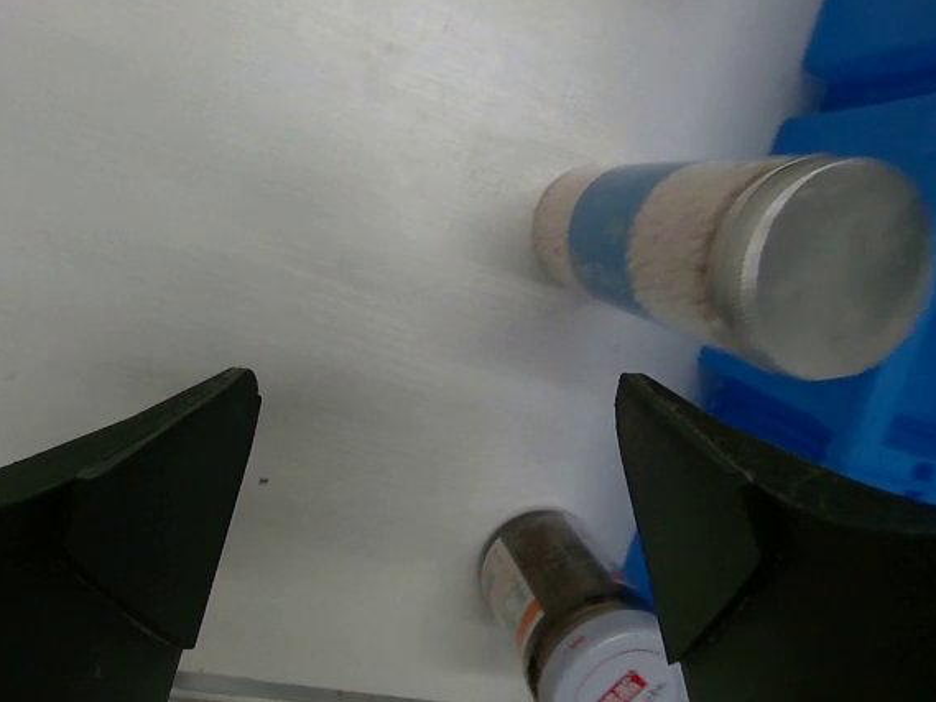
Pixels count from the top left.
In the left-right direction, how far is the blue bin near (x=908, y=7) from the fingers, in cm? Something like 18.5 cm to the right.
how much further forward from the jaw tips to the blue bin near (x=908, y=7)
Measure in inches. Estimated 6.9 in.
